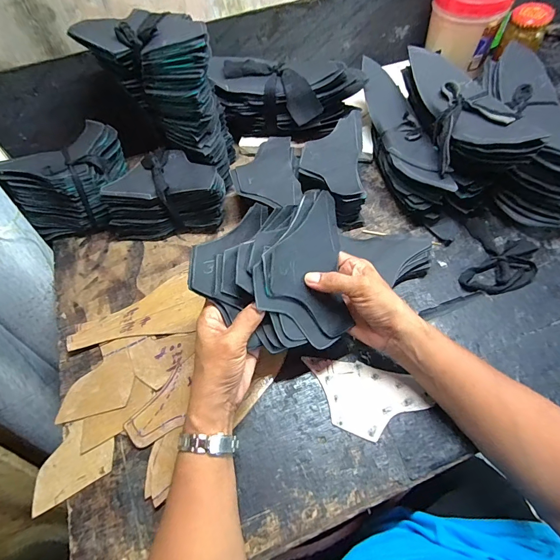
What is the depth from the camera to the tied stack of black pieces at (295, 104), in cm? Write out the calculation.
Opposite edges: (209, 77), (364, 81)
True size across the line of sight ≈ 24.1 cm
Size in pixels = √((364 - 209)² + (81 - 77)²) = 155 px
Focal length ≈ 350 px
Depth = focal length · true size / size in pixels = 350 · 24.1 / 155 = 54.4 cm
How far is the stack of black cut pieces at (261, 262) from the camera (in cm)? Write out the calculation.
Opposite edges: (188, 270), (336, 270)
True size across the line of sight ≈ 15.3 cm
Size in pixels = 336 - 188 = 148 px
Depth = focal length · true size / size in pixels = 350 · 15.3 / 148 = 36.2 cm
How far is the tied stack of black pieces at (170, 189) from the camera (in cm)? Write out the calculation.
Opposite edges: (99, 193), (225, 193)
True size across the line of sight ≈ 18.1 cm
Size in pixels = 225 - 99 = 126 px
Depth = focal length · true size / size in pixels = 350 · 18.1 / 126 = 50.3 cm
